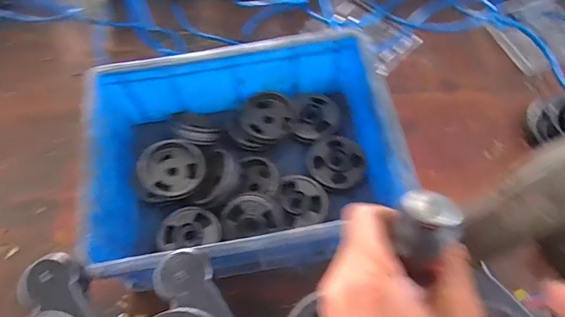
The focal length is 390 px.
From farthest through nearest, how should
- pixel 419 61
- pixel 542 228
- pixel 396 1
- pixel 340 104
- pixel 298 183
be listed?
1. pixel 396 1
2. pixel 419 61
3. pixel 340 104
4. pixel 298 183
5. pixel 542 228

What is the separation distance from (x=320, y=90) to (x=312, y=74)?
0.044 meters

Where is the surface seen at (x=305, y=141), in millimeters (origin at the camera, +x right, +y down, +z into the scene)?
(37, -27, 636)

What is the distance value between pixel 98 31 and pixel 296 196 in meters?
0.499

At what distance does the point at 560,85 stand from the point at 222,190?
58.6 cm

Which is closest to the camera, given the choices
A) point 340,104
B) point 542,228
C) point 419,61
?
point 542,228

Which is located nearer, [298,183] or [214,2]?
[298,183]

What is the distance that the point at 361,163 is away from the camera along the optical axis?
60.7 centimetres

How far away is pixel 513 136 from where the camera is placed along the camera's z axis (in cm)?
65.7

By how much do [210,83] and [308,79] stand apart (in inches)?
6.24

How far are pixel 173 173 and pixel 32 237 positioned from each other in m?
0.255

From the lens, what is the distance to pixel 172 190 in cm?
57.7

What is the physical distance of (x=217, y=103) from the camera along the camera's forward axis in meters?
0.661

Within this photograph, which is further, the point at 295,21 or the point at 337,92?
the point at 295,21

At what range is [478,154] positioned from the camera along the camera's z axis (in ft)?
2.112

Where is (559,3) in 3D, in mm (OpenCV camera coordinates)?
(533, -299, 759)

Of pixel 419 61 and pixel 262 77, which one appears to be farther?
pixel 419 61

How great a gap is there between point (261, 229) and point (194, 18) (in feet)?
1.665

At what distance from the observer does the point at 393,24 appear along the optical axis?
29.35 inches

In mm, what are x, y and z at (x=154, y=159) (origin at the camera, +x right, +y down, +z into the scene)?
(-192, 1, 593)

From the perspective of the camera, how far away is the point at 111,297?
0.672m

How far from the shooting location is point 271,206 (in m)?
0.542

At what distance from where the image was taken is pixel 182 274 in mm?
389
